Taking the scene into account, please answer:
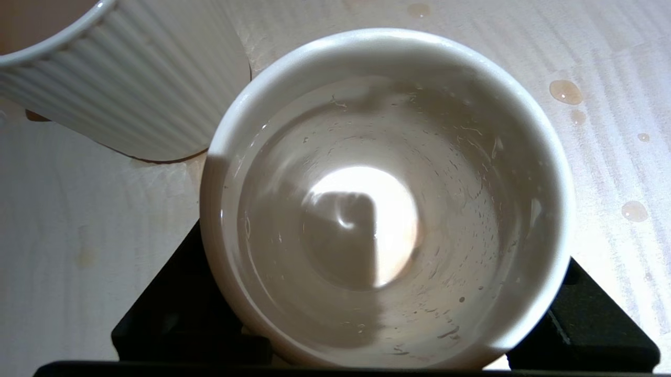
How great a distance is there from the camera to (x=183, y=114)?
0.549 feet

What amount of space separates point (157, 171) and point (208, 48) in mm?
87

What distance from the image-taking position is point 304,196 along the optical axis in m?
0.127

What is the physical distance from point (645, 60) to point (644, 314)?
5.20 inches

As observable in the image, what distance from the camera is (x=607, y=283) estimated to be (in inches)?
6.22

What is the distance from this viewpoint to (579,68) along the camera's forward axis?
0.609 feet

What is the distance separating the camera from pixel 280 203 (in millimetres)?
116

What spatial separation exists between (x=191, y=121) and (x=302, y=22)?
0.313 ft

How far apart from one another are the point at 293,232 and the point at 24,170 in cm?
19.9

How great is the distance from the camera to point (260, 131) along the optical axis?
8.9 centimetres

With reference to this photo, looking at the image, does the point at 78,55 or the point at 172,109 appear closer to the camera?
the point at 78,55

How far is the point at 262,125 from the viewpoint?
88 mm

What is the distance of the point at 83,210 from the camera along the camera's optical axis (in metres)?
0.200

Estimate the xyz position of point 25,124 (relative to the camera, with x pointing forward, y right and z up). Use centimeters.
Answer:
(21.6, -19.9, 4.5)

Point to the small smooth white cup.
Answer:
(385,199)

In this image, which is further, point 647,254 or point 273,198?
point 647,254

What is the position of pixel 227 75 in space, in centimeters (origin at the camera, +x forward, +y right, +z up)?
(17.4, -5.5, 6.0)
